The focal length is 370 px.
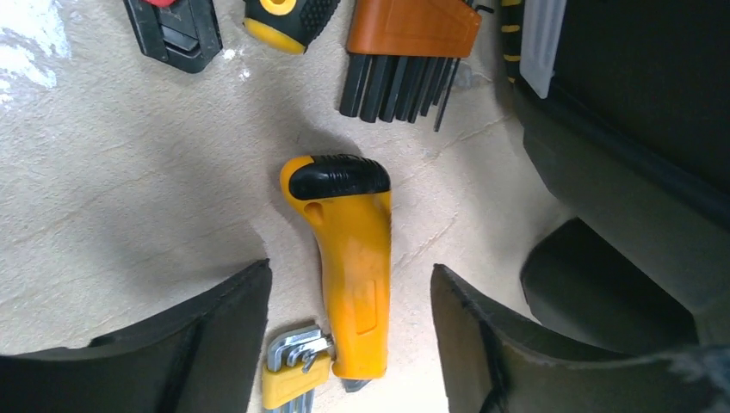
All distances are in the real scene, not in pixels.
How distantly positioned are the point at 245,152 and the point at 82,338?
0.289ft

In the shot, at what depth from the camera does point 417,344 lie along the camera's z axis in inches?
8.54

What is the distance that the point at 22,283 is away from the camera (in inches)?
4.50

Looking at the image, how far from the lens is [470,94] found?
0.158 metres

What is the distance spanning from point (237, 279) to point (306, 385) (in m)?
0.091

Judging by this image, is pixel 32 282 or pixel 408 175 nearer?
pixel 32 282

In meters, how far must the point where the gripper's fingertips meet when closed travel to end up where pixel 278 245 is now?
0.031

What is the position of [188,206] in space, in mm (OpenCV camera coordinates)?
(-63, -1, 127)

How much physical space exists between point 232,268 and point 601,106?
5.35 inches

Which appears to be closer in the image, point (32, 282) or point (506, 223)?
point (32, 282)

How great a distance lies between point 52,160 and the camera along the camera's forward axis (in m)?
0.105

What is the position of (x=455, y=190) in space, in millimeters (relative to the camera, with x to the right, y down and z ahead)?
(41, -9, 178)

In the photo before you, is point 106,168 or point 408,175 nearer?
point 106,168

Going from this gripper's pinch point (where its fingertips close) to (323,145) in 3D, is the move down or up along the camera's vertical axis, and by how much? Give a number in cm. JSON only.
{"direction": "up", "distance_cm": 4.8}

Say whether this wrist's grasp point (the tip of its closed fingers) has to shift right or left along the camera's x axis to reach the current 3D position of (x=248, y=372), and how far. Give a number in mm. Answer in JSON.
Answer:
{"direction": "left", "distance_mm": 31}

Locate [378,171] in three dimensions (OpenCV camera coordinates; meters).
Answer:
(0.003, -0.013, 0.130)

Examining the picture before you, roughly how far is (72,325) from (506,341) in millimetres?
141

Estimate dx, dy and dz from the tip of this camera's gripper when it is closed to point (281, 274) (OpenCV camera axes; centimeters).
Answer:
(-3.0, 0.3, 0.6)

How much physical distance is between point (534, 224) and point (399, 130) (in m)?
0.115

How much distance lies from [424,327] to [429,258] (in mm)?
48

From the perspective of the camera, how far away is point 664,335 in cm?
15.6

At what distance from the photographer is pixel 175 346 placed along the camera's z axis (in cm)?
7.2

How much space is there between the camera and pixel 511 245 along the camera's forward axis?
21.6 centimetres

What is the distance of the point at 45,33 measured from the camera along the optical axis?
0.305ft

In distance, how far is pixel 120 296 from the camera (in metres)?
0.129

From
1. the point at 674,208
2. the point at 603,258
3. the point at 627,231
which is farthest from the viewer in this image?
the point at 603,258

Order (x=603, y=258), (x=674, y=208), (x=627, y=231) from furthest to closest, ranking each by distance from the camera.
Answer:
(x=603, y=258)
(x=627, y=231)
(x=674, y=208)
